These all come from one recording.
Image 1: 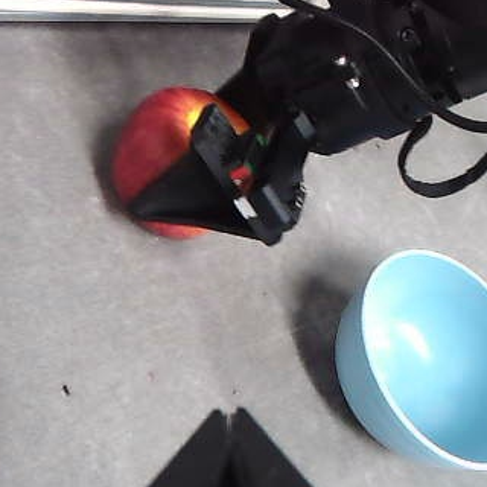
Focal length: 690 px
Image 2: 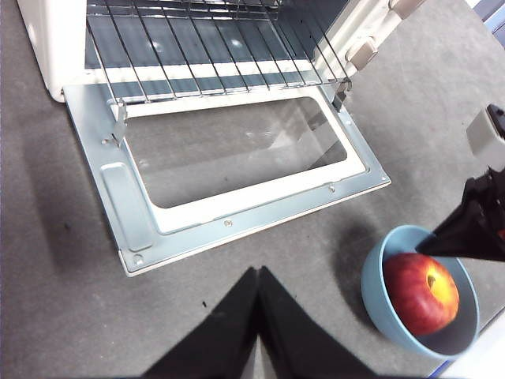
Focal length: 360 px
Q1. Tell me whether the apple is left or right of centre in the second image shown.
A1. Right.

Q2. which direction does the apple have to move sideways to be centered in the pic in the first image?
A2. Right.

